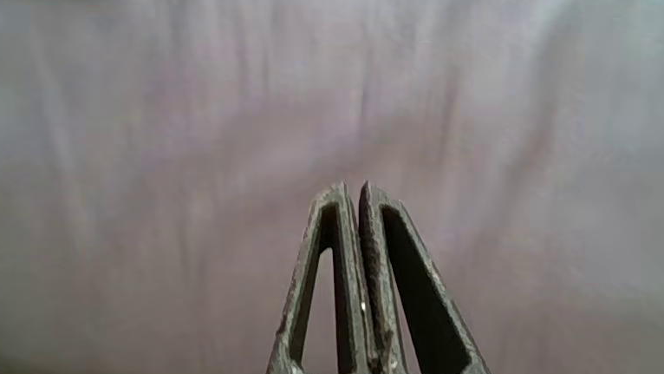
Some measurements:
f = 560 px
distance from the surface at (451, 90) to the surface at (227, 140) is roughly 11.7 cm
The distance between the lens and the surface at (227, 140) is 28.2 cm.
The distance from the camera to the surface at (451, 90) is 28.9 cm.
